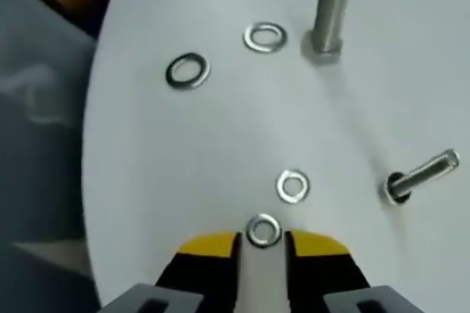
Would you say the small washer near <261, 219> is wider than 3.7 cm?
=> No
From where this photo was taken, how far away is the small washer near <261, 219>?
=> 5.0 in
